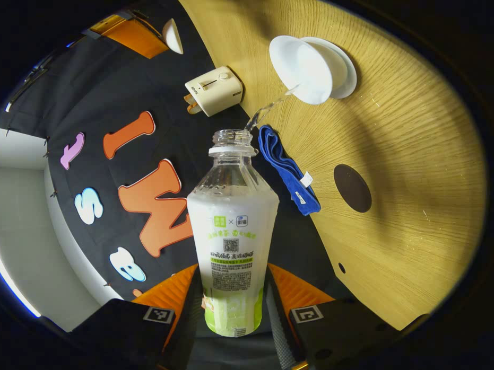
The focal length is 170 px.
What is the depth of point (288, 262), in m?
0.56
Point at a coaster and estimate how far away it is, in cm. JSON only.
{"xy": [352, 187], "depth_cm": 21.5}
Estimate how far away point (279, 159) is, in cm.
43.8
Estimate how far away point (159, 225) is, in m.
0.60
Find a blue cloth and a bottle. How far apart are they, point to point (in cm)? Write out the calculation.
Blue cloth: pixel (287, 170), depth ≈ 42.7 cm
Bottle: pixel (232, 233), depth ≈ 8.6 cm
Gap in the image plane ≈ 17.7 cm
Depth gap = 42.7 - 8.6 = 34.1 cm
Straight-line distance = √(gap in the image plane² + depth gap²) = √(17.7² + 34.1²) = 38.4 cm
